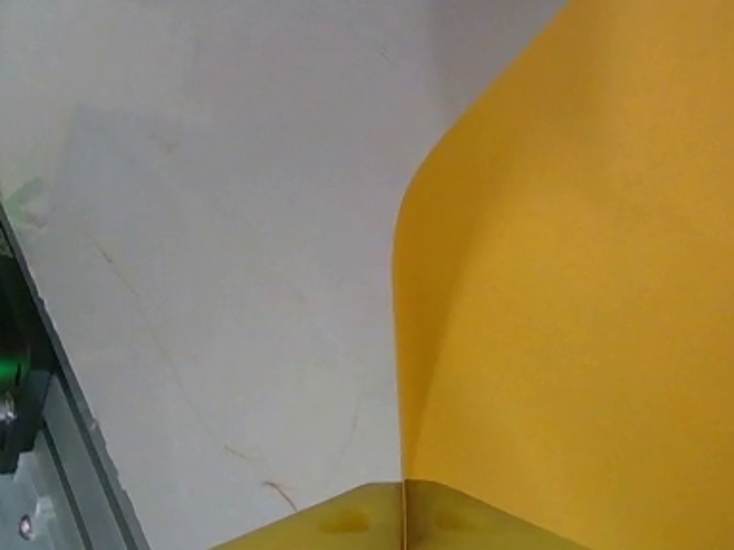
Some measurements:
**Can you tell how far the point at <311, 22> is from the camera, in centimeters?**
Close to 17.6 cm.

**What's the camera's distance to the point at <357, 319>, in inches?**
The point at <357, 319> sits about 6.3 in away.

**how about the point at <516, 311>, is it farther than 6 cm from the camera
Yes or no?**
yes

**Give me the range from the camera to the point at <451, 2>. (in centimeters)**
Roughly 13.9 cm from the viewpoint.

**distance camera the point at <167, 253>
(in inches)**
Maybe 9.2 in.

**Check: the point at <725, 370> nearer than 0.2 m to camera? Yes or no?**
yes

